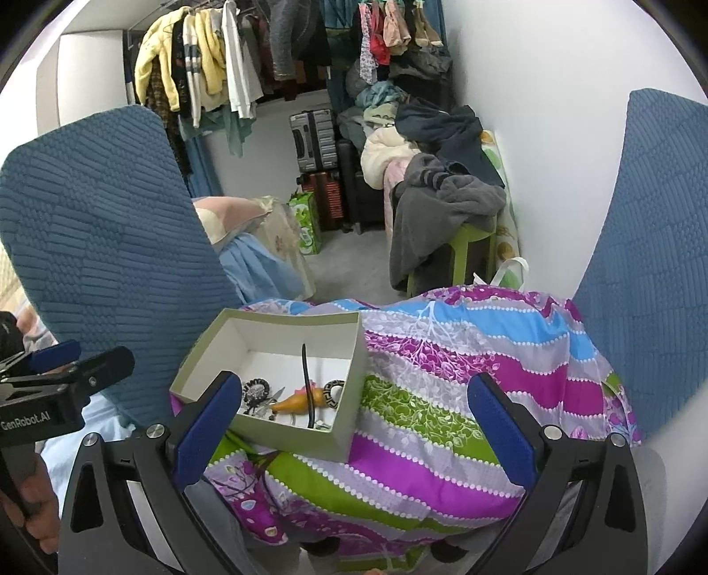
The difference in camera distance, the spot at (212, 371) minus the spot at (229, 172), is -1.74 m.
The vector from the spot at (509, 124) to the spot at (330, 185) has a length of 1.15 m.
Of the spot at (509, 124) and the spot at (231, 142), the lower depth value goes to the spot at (509, 124).
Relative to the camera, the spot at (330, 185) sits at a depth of 1.62 m.
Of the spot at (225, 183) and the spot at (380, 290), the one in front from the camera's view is the spot at (380, 290).
